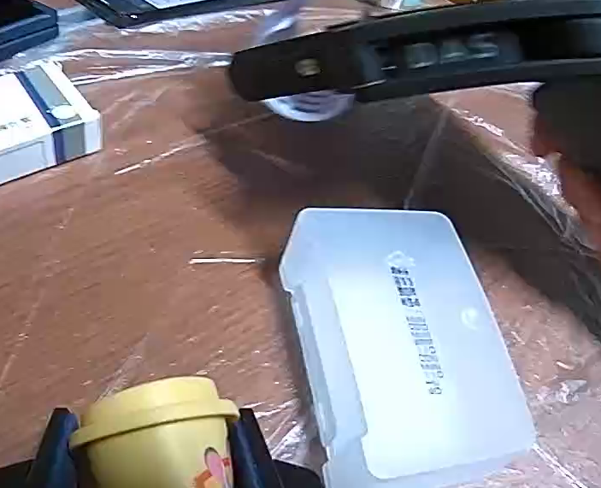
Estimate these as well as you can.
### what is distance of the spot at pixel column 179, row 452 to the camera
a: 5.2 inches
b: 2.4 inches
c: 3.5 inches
c

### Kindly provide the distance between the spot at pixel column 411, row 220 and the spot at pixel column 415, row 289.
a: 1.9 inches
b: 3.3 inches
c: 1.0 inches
c

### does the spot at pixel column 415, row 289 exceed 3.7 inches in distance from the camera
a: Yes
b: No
a

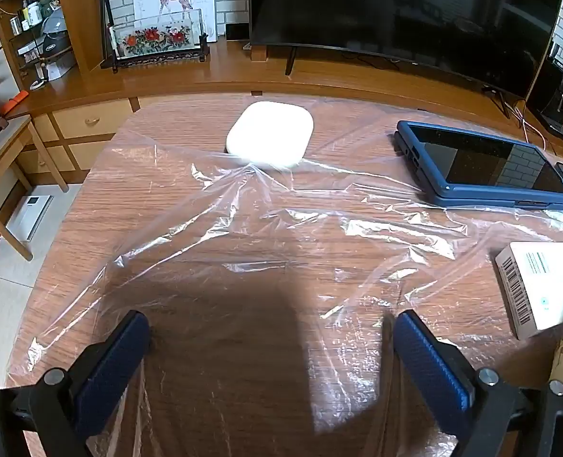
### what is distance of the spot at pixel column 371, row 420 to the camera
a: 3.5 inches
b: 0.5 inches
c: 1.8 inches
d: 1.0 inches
a

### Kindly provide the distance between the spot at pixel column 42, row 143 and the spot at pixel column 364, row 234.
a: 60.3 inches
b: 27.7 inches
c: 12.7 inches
a

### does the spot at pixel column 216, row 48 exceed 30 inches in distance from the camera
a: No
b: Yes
b

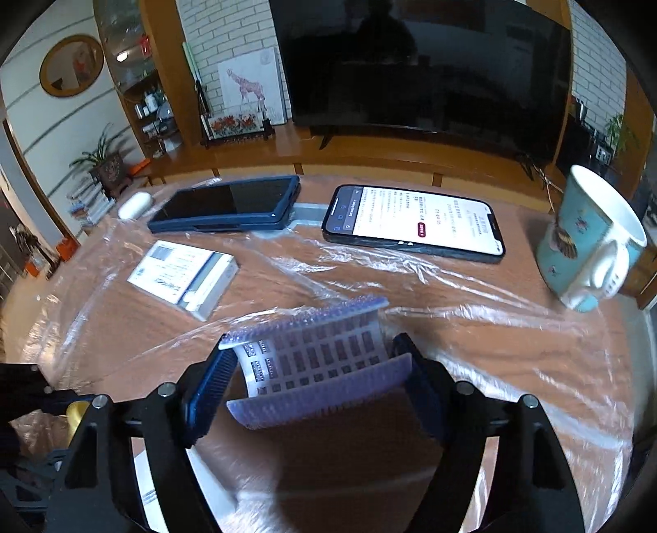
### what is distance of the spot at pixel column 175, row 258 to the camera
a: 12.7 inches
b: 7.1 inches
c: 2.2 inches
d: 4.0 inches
b

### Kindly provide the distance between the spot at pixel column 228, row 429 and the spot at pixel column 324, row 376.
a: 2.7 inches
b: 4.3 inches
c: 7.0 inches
a

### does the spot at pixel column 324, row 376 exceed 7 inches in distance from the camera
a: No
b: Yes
a

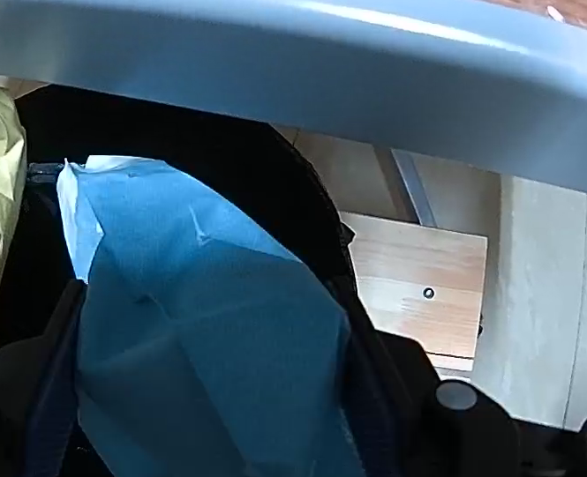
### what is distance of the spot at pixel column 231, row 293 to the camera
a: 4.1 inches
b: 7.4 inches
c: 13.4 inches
a

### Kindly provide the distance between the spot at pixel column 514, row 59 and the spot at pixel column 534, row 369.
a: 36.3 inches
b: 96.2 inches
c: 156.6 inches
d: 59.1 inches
a

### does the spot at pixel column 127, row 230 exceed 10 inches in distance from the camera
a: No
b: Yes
a

